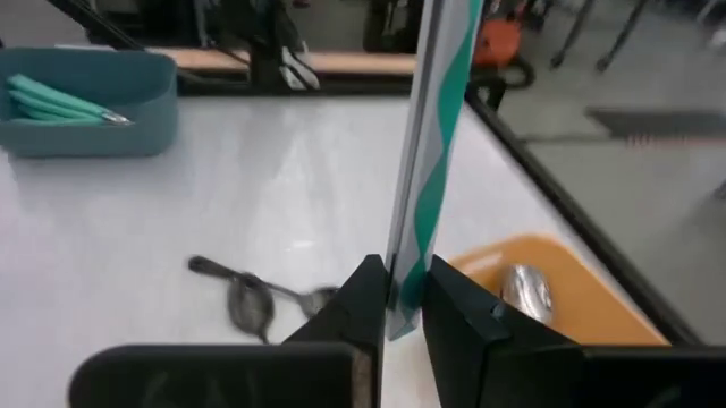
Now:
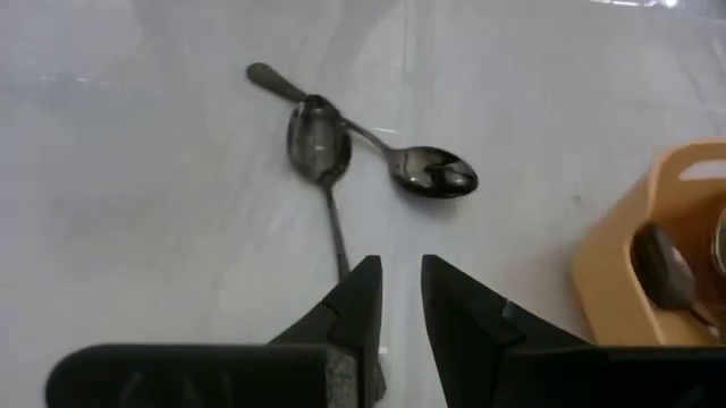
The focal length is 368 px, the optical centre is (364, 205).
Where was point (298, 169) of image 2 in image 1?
[236, 326]
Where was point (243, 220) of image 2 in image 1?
hidden
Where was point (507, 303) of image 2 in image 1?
on the gripper
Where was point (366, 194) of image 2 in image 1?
[288, 331]
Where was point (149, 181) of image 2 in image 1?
hidden
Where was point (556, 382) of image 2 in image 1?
on the gripper
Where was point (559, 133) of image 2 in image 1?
hidden
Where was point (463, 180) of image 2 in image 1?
hidden
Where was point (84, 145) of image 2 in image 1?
[60, 355]
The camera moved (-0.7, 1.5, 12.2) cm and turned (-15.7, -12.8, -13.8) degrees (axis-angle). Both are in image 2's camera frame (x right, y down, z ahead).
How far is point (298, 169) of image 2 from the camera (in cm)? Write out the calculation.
In image 1: (236, 326)
Lens distortion: small
Corrected for the turn = (236, 326) rotated by (15.7, 12.8, 13.8) degrees = (315, 197)
Disparity in y = 197 − 169 = 28 px
Pixels from centre = 197 − 205 = -8 px
Depth = (focal length × move down − pixels from centre × move ahead) / disparity = (368 × 1.5 − (-8) × 12.2) / 28 = (552 − (-97.6)) / 28 = 649.6 / 28 = 23.2 cm
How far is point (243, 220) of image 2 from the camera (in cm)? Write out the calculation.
In image 1: hidden, so can't triangulate
Depth by eye ≈ 20.8 cm
